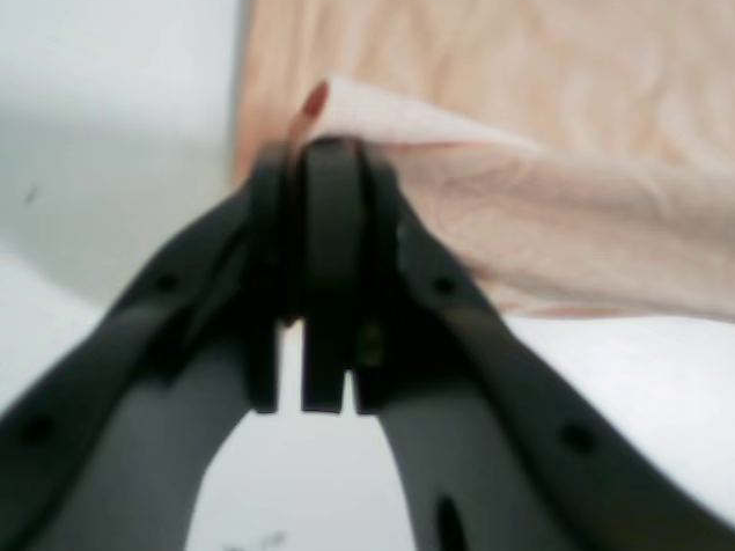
How far from the camera would you say the spot at <129, 261> is, in inches?
=> 6.8 inches
From this vantage point, how far off is the spot at <314, 318>, in inches?
=> 3.7 inches
What's the distance from my viewpoint to the spot at <513, 6>, in inches?
=> 8.4 inches
depth of the spot at <265, 248>
Give it in inches.
=> 3.7 inches
What is the distance between the camera and the spot at <115, 4>, in inches?
=> 6.9 inches
Tell me the distance from the viewpoint to the spot at <347, 54>. Give it in inches.
=> 7.6 inches
Tell me the distance from the viewpoint to the spot at <199, 127>. Give it in inches.
=> 7.1 inches
